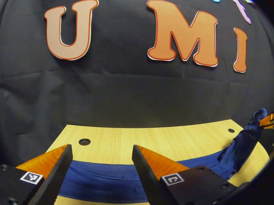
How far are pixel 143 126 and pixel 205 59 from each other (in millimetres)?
565

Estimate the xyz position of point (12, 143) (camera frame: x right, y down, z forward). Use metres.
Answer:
(-0.747, 0.333, 0.449)

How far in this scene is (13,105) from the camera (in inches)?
18.36

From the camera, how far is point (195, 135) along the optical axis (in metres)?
0.713

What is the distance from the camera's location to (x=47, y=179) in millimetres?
60

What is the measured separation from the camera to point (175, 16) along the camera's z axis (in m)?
0.434

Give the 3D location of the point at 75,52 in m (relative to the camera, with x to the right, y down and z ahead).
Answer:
(-0.259, -0.253, 0.463)

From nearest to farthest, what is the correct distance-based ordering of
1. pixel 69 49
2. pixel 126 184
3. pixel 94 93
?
1. pixel 126 184
2. pixel 69 49
3. pixel 94 93

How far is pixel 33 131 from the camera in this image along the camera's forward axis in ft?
1.893

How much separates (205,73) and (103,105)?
1.984ft

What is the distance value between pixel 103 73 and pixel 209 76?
595 millimetres

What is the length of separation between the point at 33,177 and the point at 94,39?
21.67 inches

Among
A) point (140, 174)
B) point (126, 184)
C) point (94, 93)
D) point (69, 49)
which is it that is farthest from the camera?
point (94, 93)

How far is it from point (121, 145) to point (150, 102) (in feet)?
0.942

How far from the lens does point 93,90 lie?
1.894ft

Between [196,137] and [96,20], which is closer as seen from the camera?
[96,20]

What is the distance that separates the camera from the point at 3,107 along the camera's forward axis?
404mm

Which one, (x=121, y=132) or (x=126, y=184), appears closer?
(x=126, y=184)

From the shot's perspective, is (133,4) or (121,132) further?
(121,132)

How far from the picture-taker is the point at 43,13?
34.2 centimetres

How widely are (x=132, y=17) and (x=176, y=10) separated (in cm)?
23.3

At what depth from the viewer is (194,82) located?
0.636 m

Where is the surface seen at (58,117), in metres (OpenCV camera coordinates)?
(-0.470, 0.117, 0.648)
